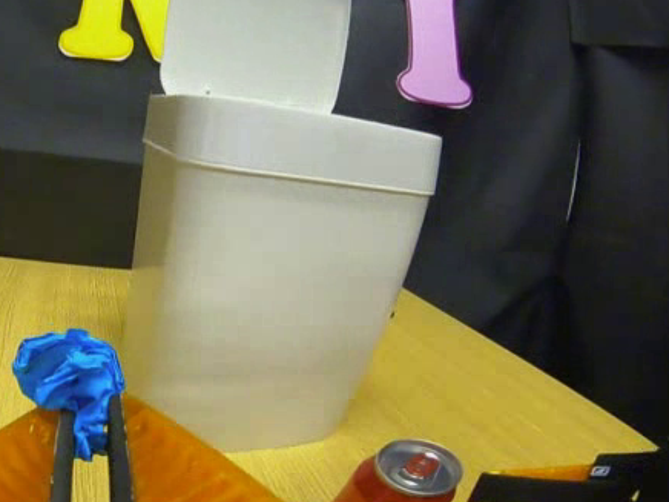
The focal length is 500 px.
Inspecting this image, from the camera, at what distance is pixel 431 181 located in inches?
13.00

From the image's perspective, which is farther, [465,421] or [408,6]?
[408,6]

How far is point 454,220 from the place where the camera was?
90.8 cm

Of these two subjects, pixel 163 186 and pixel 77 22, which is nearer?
pixel 163 186

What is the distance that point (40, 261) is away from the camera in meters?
0.577

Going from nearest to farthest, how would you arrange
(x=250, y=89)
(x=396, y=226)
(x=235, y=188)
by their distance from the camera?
(x=235, y=188)
(x=396, y=226)
(x=250, y=89)

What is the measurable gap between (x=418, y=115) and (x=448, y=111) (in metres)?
0.074

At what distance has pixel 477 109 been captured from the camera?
87.8 cm

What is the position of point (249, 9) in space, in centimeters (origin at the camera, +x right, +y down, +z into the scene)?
(-5.8, -24.4, 39.4)

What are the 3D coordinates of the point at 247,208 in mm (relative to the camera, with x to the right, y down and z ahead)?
(-49, -27, 272)

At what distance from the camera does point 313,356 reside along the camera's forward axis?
33.4cm

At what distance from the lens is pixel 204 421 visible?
31.6 centimetres

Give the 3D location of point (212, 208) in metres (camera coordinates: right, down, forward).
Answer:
(-0.068, -0.027, 0.265)

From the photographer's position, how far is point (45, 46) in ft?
1.694

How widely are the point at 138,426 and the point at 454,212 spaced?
33.26 inches

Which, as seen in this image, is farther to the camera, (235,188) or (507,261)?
(507,261)

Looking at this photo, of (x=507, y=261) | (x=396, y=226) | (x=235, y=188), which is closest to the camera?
(x=235, y=188)

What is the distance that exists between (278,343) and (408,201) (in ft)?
0.431

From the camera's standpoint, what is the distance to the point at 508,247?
3.088 ft

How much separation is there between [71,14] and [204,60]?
30.8 cm

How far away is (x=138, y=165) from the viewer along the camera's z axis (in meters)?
0.615

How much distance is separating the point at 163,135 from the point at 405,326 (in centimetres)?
51.5

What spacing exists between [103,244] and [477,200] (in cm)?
66.8
